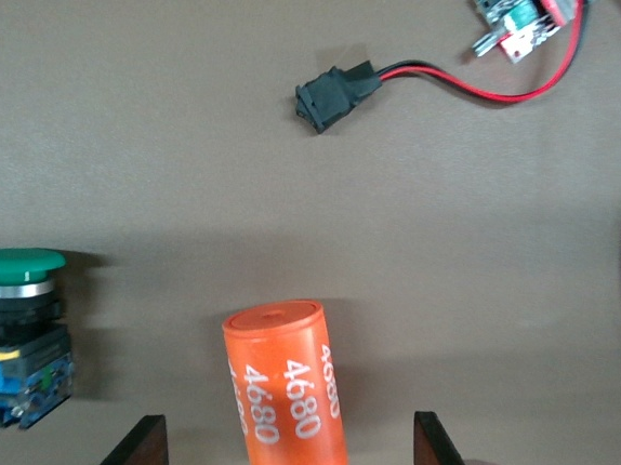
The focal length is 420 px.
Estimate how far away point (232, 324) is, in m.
0.185
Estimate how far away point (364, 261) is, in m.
0.208
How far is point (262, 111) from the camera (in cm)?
19.8
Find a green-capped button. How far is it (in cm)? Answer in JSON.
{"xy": [14, 324], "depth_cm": 18.7}
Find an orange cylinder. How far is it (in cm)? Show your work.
Position in the image: (287, 401)
Endpoints: (239, 411), (337, 394)
Size in the image = sqrt((337 - 239)^2 + (411 - 394)^2) = 99 px
Physical size ≈ 4.4 cm
Distance = focal length * physical size / size in the image = 420 * 4.4 / 99 = 18.7 cm
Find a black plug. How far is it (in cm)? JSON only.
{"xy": [334, 93], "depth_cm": 18.5}
